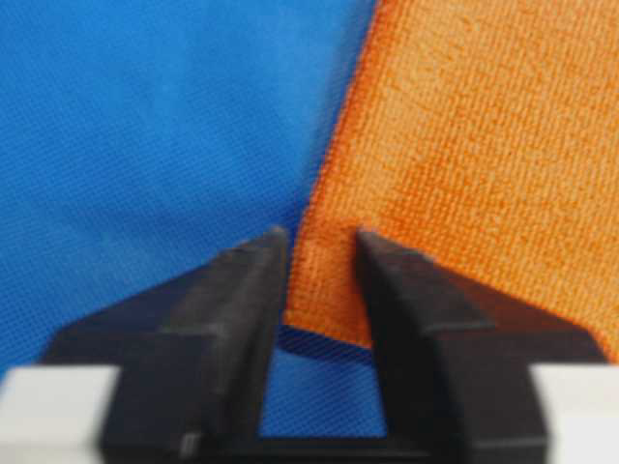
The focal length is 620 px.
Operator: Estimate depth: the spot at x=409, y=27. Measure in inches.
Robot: It's about 6.8 in away.
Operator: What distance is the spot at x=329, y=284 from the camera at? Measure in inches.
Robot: It's roughly 6.6 in from the lens.
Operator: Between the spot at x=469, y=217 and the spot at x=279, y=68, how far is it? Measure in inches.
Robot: 2.6 in
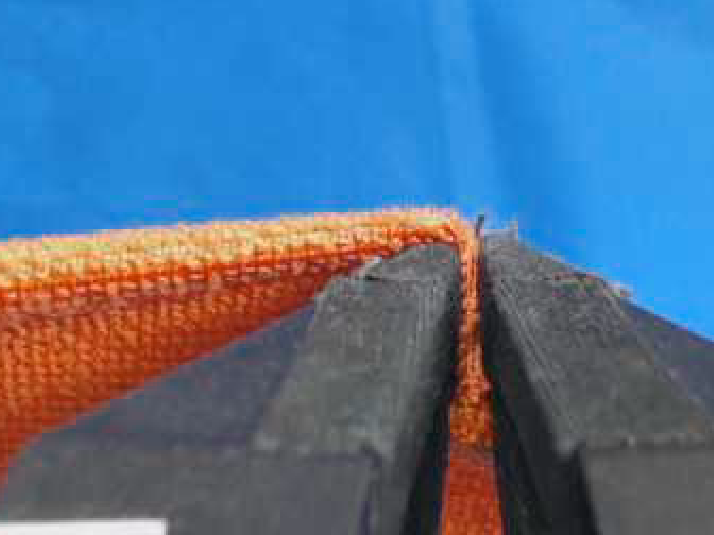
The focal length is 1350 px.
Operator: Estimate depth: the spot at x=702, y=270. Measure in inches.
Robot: It's about 13.4 in away.
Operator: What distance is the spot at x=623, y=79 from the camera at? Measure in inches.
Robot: It's roughly 14.4 in from the lens.
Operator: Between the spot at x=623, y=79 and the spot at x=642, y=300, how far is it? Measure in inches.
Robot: 2.6 in
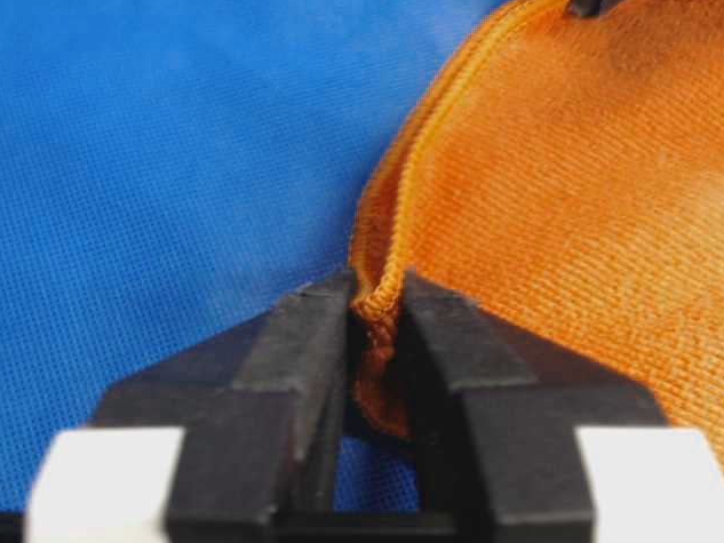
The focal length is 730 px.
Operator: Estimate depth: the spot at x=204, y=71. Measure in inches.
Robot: It's about 7.4 in away.
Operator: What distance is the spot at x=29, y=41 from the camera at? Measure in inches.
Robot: It's roughly 7.3 in from the lens.
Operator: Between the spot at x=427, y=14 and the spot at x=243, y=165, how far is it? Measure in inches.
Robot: 2.8 in
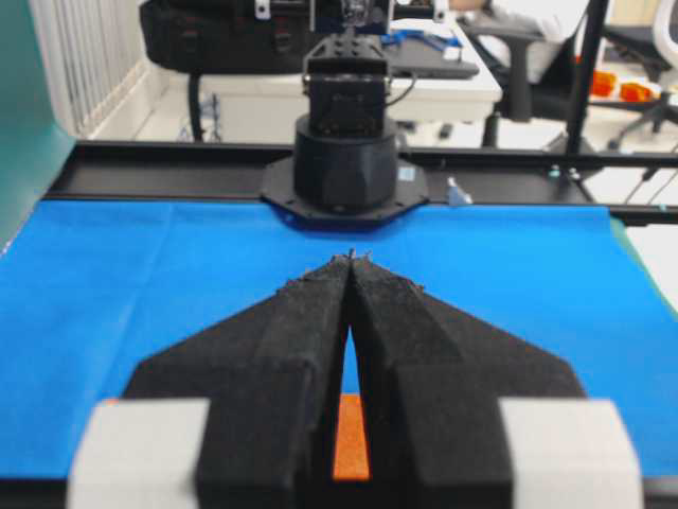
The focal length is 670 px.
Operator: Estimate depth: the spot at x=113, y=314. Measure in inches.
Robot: It's about 25.3 in away.
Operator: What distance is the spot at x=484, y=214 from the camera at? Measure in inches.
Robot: It's roughly 32.3 in from the lens.
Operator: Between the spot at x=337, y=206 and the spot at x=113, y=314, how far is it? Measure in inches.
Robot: 11.5 in
